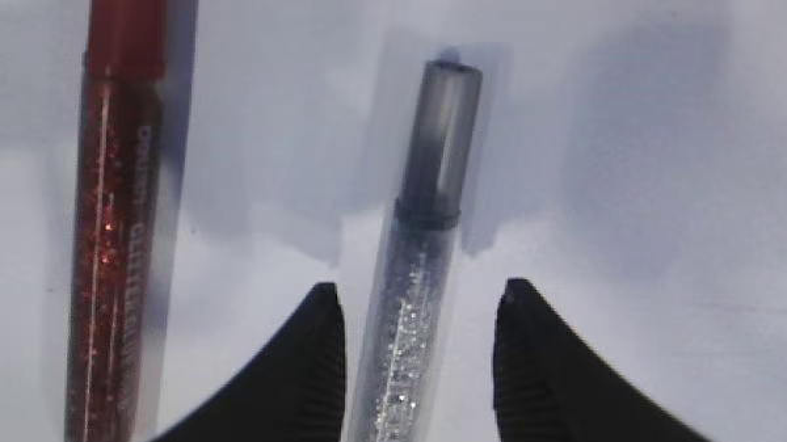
Relative to where the gripper currently aims, the red glitter glue at [117, 203] lies 0.058 metres left and 0.014 metres up.
